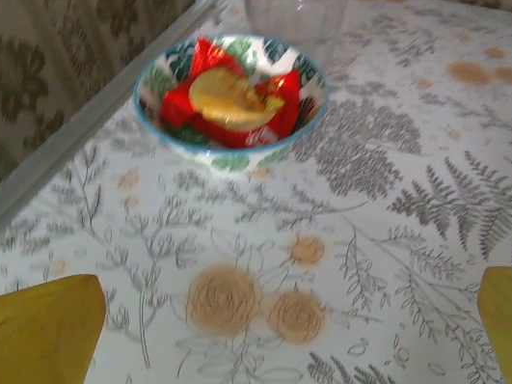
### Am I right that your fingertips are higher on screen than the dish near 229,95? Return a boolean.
false

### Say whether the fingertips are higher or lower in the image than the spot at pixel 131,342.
higher

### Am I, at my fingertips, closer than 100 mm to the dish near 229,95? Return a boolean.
false

